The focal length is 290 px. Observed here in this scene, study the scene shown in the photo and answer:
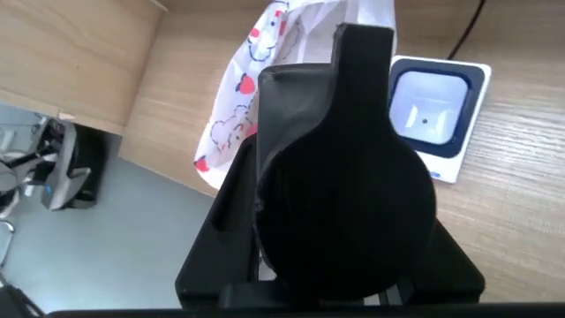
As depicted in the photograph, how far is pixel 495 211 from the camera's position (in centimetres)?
29.3

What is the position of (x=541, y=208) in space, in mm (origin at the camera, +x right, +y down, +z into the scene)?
(249, 47, 277)

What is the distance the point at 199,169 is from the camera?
0.368 meters

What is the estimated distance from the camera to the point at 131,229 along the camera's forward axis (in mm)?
1564

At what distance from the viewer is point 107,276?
156.2cm

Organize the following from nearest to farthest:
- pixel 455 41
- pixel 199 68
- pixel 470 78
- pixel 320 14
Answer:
pixel 470 78 → pixel 455 41 → pixel 320 14 → pixel 199 68

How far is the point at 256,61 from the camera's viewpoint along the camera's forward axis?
0.422 meters

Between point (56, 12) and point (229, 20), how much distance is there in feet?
0.946

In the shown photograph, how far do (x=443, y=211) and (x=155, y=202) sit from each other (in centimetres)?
150.4

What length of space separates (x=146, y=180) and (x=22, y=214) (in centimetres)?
129.6

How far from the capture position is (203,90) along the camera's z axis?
52.5cm

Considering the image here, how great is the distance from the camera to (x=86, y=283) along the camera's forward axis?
1.623 metres

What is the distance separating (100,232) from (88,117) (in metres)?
1.384

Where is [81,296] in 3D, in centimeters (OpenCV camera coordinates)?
(-113.1, 77.4, 161.7)

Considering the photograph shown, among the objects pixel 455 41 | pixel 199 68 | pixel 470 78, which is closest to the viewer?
pixel 470 78

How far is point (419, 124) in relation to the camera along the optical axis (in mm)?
287

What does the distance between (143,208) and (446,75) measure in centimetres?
163.1

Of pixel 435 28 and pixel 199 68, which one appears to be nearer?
pixel 435 28

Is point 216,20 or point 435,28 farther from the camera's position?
point 216,20

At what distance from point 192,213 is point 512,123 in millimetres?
1334

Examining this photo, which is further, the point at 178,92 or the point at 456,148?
the point at 178,92

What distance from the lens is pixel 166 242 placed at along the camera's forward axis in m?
1.439

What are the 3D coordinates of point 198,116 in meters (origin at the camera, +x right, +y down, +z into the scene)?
(-0.150, -0.077, 0.517)
